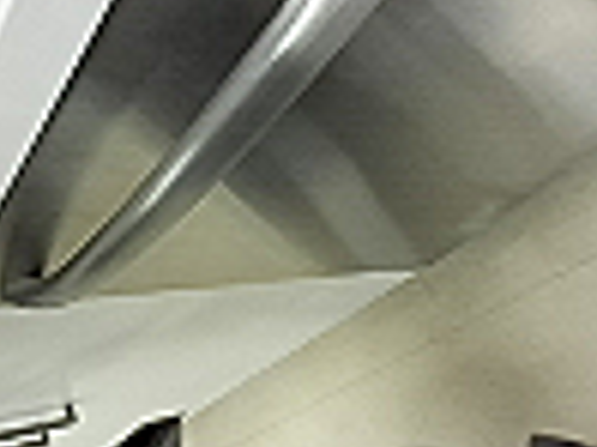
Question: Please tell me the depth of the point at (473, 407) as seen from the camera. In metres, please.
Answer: About 0.971 metres.

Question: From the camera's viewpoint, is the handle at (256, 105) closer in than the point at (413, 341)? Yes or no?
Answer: Yes

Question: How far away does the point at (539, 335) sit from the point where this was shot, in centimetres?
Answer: The point at (539, 335) sits about 90.2 centimetres away.

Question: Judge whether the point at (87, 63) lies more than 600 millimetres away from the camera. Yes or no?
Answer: No

